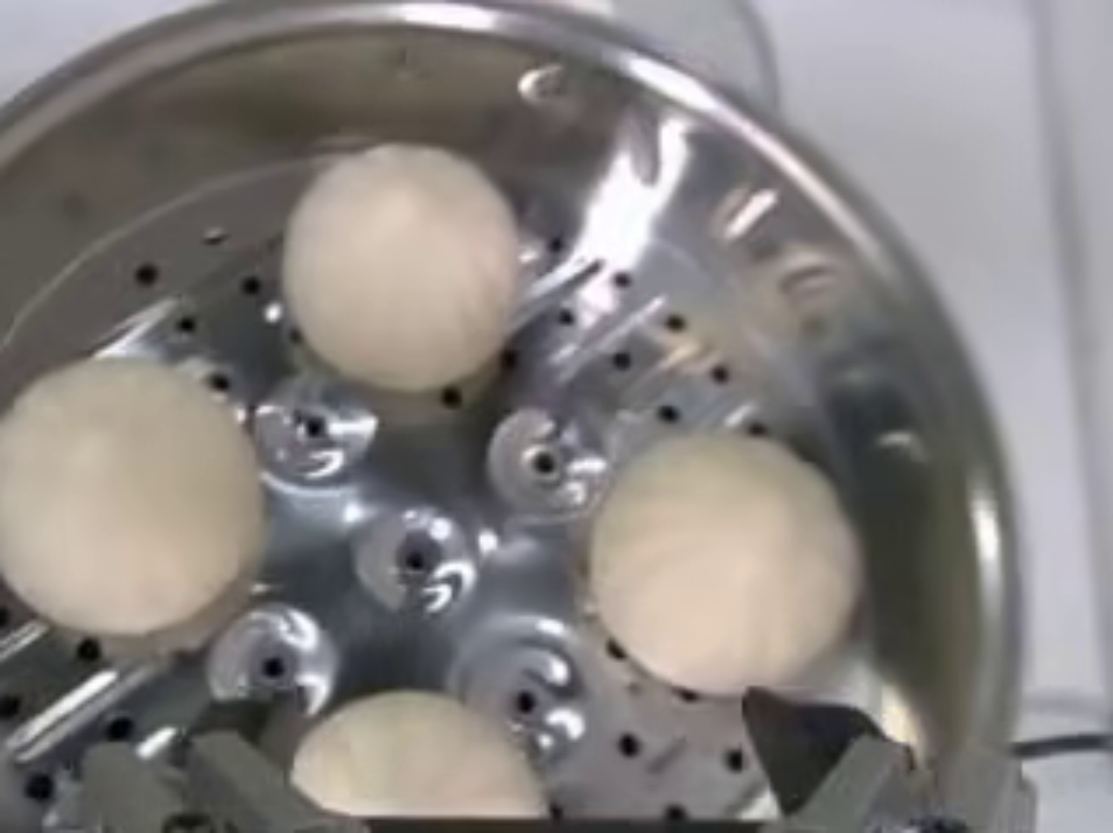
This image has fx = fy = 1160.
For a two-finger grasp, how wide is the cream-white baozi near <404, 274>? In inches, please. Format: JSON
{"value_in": 2.8}
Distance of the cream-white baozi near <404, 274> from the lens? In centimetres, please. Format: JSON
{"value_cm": 33.5}
